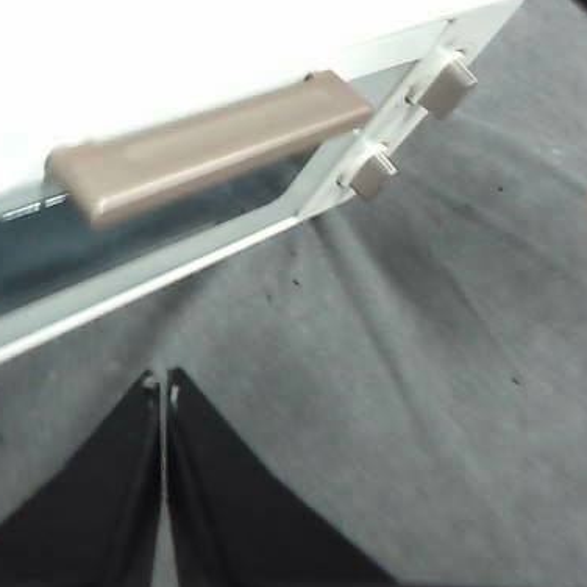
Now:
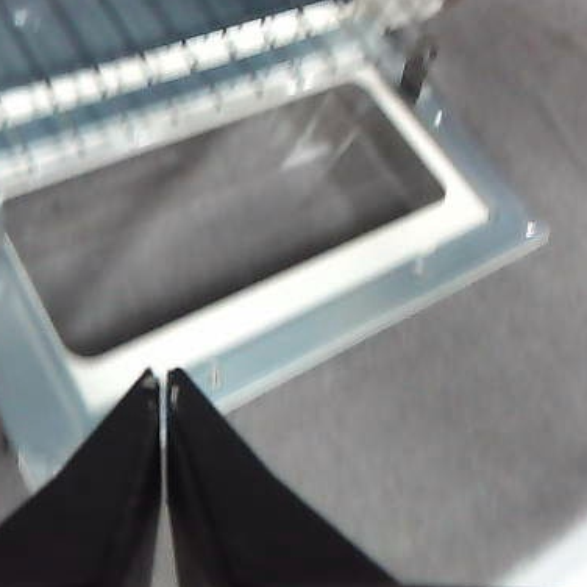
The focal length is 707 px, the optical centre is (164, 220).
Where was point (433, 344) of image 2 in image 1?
[377, 541]
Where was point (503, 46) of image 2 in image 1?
[412, 219]
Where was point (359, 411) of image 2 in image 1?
out of view
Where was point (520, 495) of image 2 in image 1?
out of view
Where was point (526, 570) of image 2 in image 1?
out of view
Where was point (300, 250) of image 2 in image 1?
hidden
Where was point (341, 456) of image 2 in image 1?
out of view
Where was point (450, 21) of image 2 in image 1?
[364, 197]
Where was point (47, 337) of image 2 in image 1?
out of view
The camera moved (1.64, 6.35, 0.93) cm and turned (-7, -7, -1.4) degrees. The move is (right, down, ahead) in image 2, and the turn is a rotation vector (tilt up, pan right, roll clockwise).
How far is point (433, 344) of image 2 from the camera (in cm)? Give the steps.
Match in image 1: (377, 541)
Lens distortion: small
With the camera's turn undone = (377, 541) rotated by (7, 7, 1.4) degrees = (456, 459)
Shift in y = 459 − 344 = 115 px
Pixels from centre = 459 − 220 = 239 px
Depth = (focal length × move down − pixels from centre × move ahead) / shift = (707 × 6.35 − 239 × 0.93) / 115 = (4489.45 − 222.27) / 115 = 4267.18 / 115 = 37.1 cm
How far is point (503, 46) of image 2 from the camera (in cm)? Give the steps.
Match in image 1: (412, 219)
Lens distortion: small
With the camera's turn undone = (412, 219) rotated by (7, 7, 1.4) degrees = (517, 137)
Shift in y = 137 − 46 = 91 px
Pixels from centre = 137 − 220 = -83 px
Depth = (focal length × move down − pixels from centre × move ahead) / shift = (707 × 6.35 − (-83) × 0.93) / 91 = (4489.45 − (-77.19)) / 91 = 4566.64 / 91 = 50.2 cm
